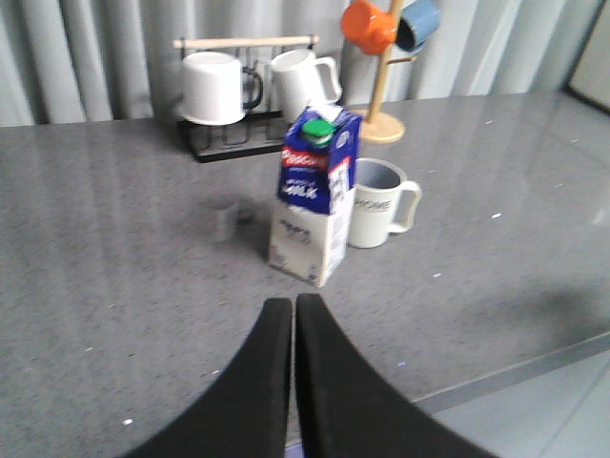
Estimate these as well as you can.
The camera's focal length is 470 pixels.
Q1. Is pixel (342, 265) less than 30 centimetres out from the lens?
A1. no

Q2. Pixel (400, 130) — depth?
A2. 90.2 centimetres

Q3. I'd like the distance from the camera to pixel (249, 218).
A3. 64.7 centimetres

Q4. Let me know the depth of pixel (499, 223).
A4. 67.6 centimetres

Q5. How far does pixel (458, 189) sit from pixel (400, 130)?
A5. 20.5 centimetres

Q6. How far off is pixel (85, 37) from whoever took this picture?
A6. 74.4 centimetres

